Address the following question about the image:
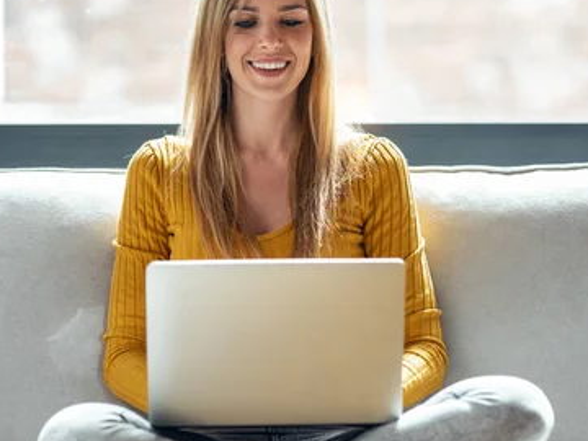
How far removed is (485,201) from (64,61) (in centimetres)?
107

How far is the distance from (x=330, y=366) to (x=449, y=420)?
0.19 metres

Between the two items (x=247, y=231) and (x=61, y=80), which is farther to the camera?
(x=61, y=80)

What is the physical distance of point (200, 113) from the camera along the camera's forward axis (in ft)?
7.68

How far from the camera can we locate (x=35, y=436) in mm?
2128

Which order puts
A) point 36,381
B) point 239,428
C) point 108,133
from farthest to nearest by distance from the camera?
point 108,133 → point 36,381 → point 239,428

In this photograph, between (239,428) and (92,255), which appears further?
(92,255)

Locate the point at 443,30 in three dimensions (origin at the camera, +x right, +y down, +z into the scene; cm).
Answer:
(32, -41, 289)

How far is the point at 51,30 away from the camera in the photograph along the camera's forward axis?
2901 mm

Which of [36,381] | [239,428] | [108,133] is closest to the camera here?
[239,428]

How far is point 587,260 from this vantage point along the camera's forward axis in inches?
88.2

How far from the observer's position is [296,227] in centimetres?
222

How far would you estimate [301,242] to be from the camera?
7.19 feet

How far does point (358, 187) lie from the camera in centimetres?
228

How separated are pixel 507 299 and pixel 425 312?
16cm

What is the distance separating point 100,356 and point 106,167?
2.39 ft

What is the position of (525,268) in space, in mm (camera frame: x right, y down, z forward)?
(385, 80, 2236)

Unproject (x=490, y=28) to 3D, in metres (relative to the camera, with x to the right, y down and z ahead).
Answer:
(0.42, -0.41, 2.90)

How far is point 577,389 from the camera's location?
7.12ft

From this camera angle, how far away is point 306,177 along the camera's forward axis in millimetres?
2283

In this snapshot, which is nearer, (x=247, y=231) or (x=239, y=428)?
(x=239, y=428)

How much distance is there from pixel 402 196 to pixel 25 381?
69cm

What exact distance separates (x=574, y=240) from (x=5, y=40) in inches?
52.8
